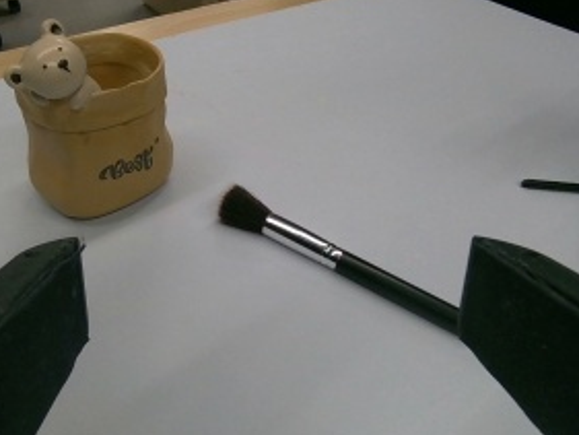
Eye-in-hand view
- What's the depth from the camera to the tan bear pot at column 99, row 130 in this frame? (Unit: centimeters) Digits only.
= 22.1
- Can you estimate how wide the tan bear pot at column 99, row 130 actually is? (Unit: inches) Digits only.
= 2.9
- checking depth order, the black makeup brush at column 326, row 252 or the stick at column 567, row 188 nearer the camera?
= black makeup brush
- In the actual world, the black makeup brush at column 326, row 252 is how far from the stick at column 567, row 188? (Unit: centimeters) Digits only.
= 19.0
